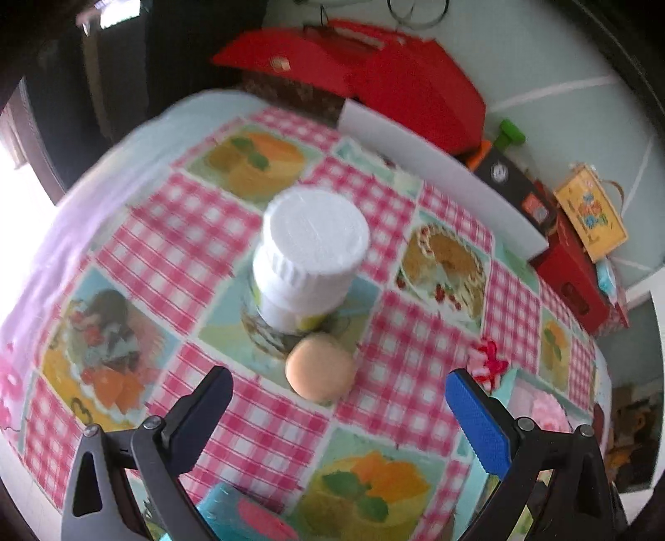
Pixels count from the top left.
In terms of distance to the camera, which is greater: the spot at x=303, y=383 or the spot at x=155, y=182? the spot at x=155, y=182
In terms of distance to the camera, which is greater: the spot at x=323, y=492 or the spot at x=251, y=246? the spot at x=251, y=246
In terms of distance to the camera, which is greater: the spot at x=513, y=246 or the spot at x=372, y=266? the spot at x=513, y=246
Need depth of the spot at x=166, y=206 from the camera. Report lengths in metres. about 0.191 metres
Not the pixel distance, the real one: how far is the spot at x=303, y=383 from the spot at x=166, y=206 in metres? about 0.200 metres
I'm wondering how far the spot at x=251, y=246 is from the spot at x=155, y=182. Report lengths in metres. about 0.136 metres
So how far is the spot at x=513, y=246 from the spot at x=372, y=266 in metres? about 0.299 metres
